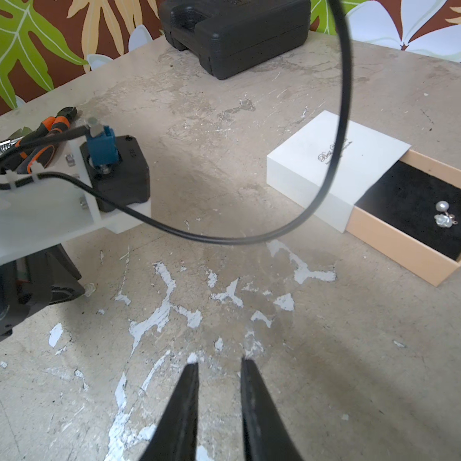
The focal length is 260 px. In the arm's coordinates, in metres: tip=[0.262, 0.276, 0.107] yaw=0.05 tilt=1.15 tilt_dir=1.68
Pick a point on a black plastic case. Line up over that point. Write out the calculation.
Black plastic case: pixel (233, 32)
Where the gripper would land: (237, 412)
Gap right in the picture ≈ 0.018 m
Gap up in the picture ≈ 0.428 m
Picture right, in the arm's axes = (cos(yaw), sin(yaw)) = (cos(0.05), sin(0.05)) = (0.999, 0.050)
Picture up, in the arm's axes = (-sin(yaw), cos(yaw)) = (-0.050, 0.999)
Move = gap right · picture right + gap up · picture up = 0.018 · (0.999, 0.050) + 0.428 · (-0.050, 0.999) = (-0.003, 0.428) m
New position = tip + move = (0.262, 0.276) + (-0.003, 0.428) = (0.259, 0.704) m
Length of the move = √((-0.003)² + 0.428²) = 0.428 m
Lined up before moving (within 0.02 m)? 0.428 ≥ 0.02, so no
